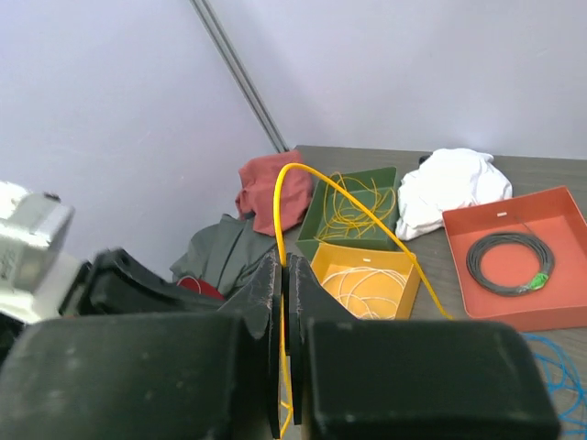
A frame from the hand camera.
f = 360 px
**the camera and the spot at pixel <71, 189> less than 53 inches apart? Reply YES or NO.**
YES.

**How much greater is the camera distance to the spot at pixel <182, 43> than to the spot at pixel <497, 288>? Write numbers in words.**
Twelve inches.

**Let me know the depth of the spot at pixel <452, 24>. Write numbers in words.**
Twenty-three inches.

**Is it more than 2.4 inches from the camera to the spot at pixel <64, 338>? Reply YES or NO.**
NO.

